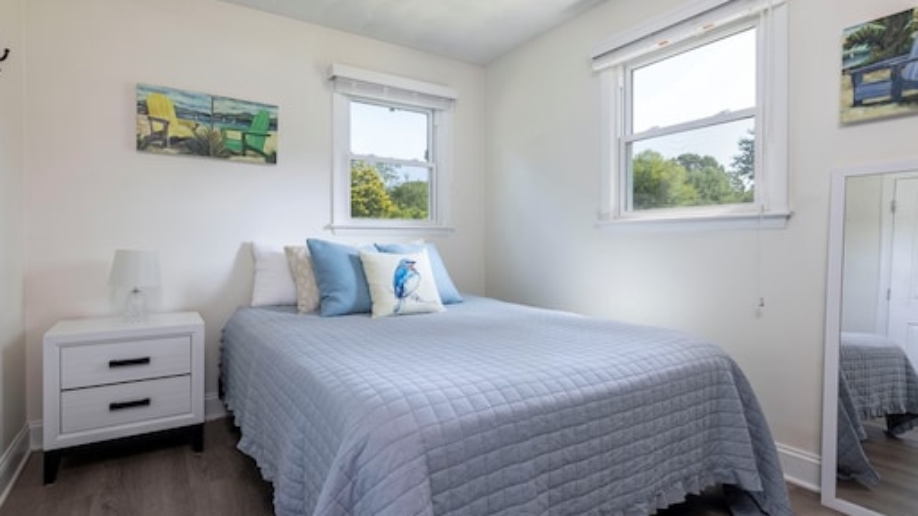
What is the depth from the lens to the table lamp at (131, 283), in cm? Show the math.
Edges: (135, 249), (135, 317)
Actual size parallel to the image plane ≈ 33.5 cm
Apparent size = 317 - 249 = 68 px
Focal length ≈ 470 px
Depth = focal length × actual size / apparent size = 470 × 33.5 / 68 = 231.5 cm
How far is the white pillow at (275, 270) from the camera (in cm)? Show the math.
Edges: (273, 242), (273, 306)
Actual size parallel to the image plane ≈ 36.7 cm
Apparent size = 306 - 242 = 64 px
Depth = focal length × actual size / apparent size = 470 × 36.7 / 64 = 269.5 cm
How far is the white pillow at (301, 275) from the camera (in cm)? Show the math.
Edges: (294, 245), (310, 313)
Actual size parallel to the image plane ≈ 38.4 cm
Apparent size = √((310 - 294)² + (313 - 245)²) = 70 px
Depth = focal length × actual size / apparent size = 470 × 38.4 / 70 = 257.8 cm
